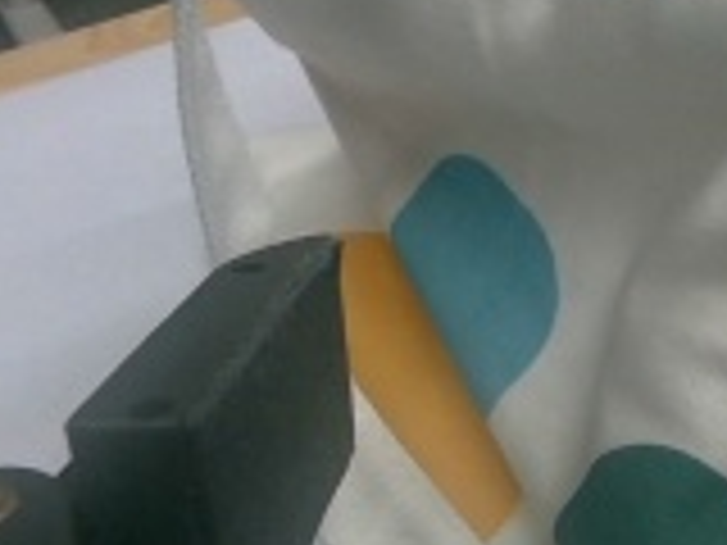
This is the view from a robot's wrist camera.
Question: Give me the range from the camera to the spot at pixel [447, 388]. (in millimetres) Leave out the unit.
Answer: 234

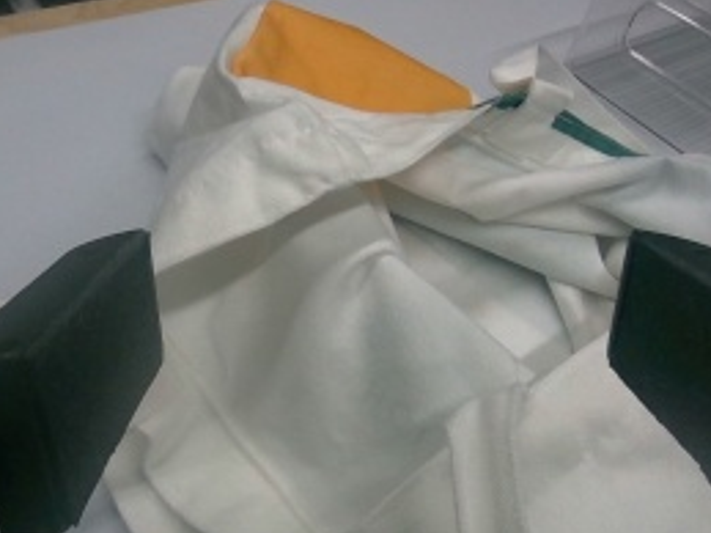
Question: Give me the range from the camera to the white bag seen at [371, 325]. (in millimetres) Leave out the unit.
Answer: 193

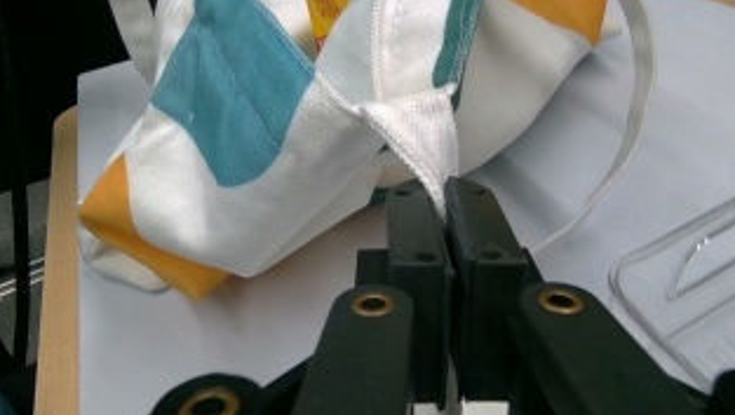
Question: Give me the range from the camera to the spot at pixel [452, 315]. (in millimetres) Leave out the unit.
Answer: 84

